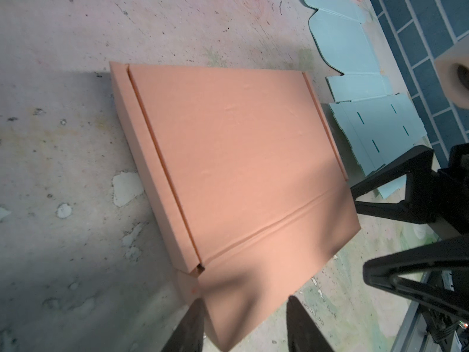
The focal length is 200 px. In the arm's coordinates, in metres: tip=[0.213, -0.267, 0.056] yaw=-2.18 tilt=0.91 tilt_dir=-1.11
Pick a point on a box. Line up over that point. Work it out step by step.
Box: pixel (243, 175)
Spot straight below the gripper: (235, 304)
Gap right in the picture ≈ 0.003 m
Gap up in the picture ≈ 0.063 m
Picture right, in the arm's axes = (cos(yaw), sin(yaw)) = (cos(-2.18), sin(-2.18)) = (-0.572, -0.820)
Picture up, in the arm's axes = (-sin(yaw), cos(yaw)) = (0.820, -0.572)
Move = gap right × picture right + gap up × picture up = 0.003 × (-0.572, -0.820) + 0.063 × (0.820, -0.572) = (0.050, -0.038) m
Target = tip + move = (0.213, -0.267) + (0.050, -0.038) = (0.263, -0.305) m
Distance to move = √(0.050² + (-0.038)²) = 0.063 m
Lined up to begin with (within 0.02 m)? 0.063 ≥ 0.02, so no
